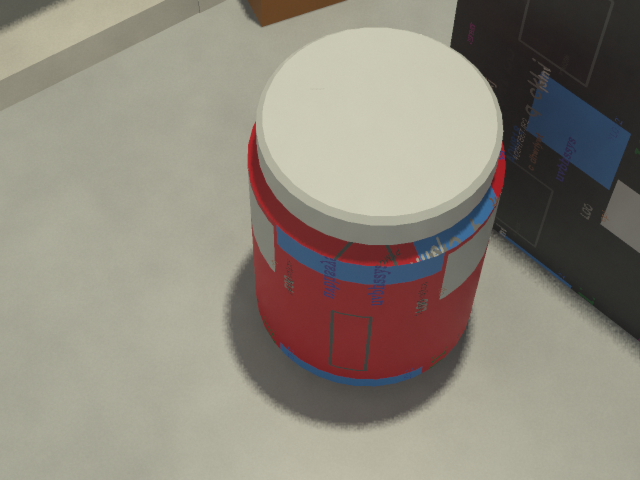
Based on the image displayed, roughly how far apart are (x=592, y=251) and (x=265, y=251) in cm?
12.5

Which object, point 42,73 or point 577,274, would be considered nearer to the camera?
point 577,274

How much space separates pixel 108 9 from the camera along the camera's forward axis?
52.0cm

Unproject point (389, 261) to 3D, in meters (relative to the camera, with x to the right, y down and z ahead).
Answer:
(0.021, 0.007, 0.367)

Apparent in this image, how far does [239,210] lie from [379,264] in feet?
0.435

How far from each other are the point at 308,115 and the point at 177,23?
7.38 inches

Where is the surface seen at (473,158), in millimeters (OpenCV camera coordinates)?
(46, -25, 364)

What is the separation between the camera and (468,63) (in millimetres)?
383

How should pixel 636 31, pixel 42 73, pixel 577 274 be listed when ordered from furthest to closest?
pixel 42 73 → pixel 577 274 → pixel 636 31

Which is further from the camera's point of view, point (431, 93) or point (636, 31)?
point (431, 93)

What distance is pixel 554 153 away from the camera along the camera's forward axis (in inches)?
16.56

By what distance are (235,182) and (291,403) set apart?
0.101m

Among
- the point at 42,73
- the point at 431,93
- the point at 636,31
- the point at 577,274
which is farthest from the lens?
the point at 42,73

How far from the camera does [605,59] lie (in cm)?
37.0

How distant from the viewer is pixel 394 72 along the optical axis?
0.381 metres

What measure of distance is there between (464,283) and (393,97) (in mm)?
70

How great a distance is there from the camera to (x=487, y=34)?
15.95 inches

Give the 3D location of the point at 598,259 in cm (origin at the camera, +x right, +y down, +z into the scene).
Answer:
(10.2, 0.7, 44.3)

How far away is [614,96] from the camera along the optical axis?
0.378 meters

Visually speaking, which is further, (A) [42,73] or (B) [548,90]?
(A) [42,73]

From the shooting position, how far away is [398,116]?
0.372 metres

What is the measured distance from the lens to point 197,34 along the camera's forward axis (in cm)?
53.6

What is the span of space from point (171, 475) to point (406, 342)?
9.7cm
